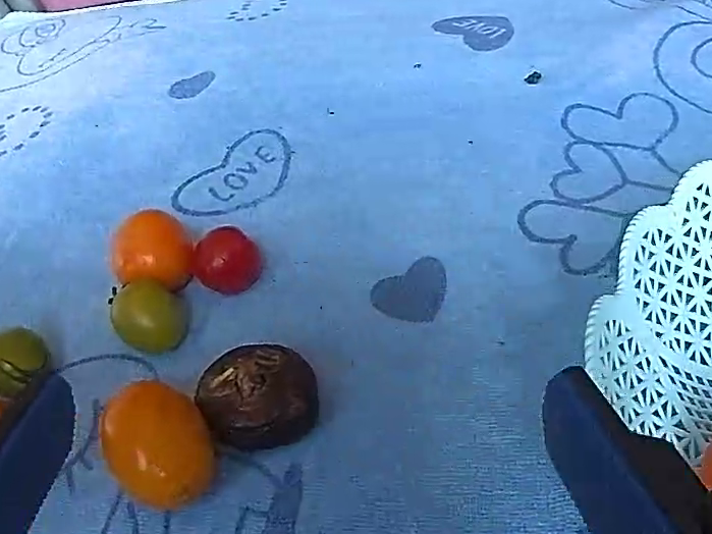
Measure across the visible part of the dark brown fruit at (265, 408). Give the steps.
True size ≈ 3.7 cm
Edge pixels: (234, 347), (284, 446)
Size in the image = √((284 − 234)² + (446 − 347)²) = 111 px
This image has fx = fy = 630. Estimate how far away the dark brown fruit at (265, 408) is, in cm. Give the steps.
Distance = focal length × true size ÷ size in the image = 630 × 3.7 ÷ 111 = 21.0 cm
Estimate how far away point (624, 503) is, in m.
0.077
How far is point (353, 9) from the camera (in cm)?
52.5
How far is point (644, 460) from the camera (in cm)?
7.9
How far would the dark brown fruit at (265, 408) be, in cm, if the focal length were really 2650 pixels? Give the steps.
Distance = focal length × true size ÷ size in the image = 2650 × 3.7 ÷ 111 = 88.3 cm
